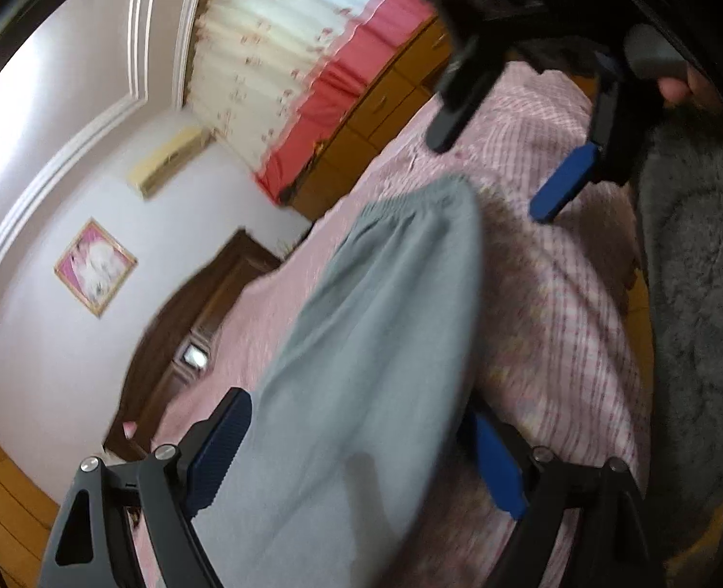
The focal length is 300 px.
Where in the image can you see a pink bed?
(570, 320)

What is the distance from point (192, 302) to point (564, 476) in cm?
282.9

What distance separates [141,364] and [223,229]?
1542mm

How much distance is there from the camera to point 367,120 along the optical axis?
177.4 cm

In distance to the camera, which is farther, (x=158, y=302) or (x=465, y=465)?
(x=158, y=302)

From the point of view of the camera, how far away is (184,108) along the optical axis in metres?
2.647

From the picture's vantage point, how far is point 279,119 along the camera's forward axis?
236.0 centimetres

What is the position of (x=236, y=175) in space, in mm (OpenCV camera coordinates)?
(-1356, -1319, 2890)

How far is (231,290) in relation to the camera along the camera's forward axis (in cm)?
256.9

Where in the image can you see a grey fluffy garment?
(700, 320)

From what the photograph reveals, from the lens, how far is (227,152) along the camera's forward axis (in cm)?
288.8

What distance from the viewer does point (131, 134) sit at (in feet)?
7.452

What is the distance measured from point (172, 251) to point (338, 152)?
1802 millimetres

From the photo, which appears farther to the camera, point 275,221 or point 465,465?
point 275,221

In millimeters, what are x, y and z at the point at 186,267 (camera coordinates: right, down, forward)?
(-1661, -270, 2474)

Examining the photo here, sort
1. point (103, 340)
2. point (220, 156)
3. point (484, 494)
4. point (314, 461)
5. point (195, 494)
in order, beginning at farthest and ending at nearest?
point (220, 156)
point (103, 340)
point (314, 461)
point (484, 494)
point (195, 494)

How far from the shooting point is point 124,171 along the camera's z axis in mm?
2255

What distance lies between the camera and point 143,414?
6.357 ft

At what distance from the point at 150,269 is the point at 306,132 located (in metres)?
1.923
